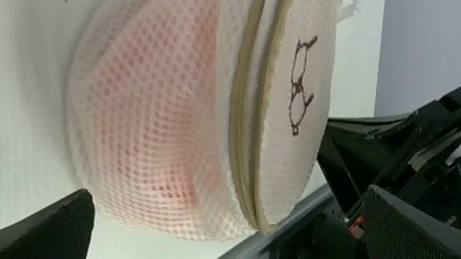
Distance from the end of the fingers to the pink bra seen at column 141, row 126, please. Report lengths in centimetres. 8 centimetres
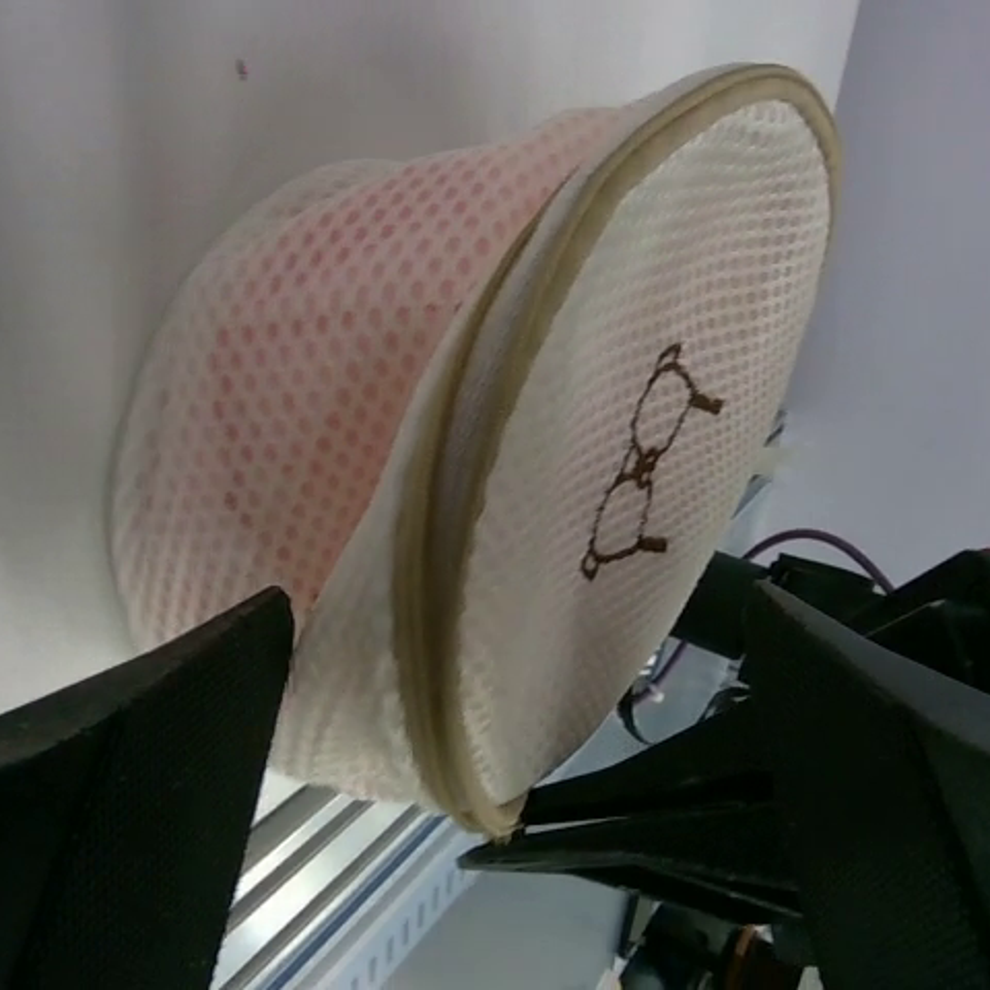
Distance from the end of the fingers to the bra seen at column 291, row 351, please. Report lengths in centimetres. 6 centimetres
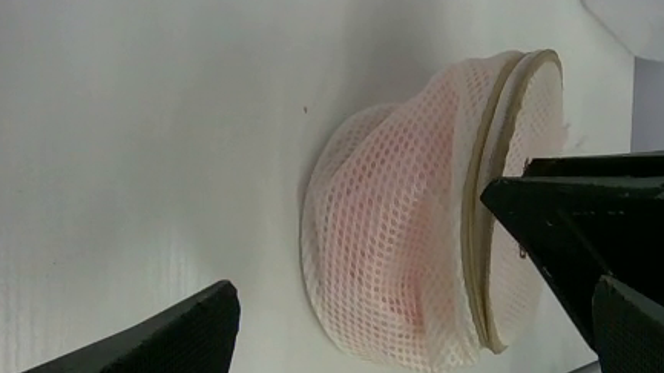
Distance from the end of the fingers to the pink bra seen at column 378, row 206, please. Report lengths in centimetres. 14 centimetres
